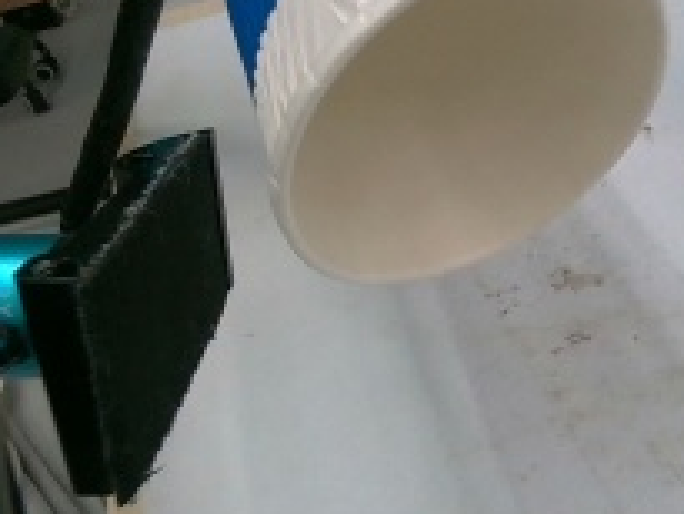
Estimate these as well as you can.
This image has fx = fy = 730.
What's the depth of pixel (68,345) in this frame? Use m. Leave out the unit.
0.074
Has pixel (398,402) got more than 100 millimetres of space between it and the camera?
yes
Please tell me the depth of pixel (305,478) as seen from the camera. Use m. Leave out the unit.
0.248
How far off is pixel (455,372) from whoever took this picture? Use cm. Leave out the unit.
26.7
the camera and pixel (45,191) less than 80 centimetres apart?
no
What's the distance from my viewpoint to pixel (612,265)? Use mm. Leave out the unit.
289
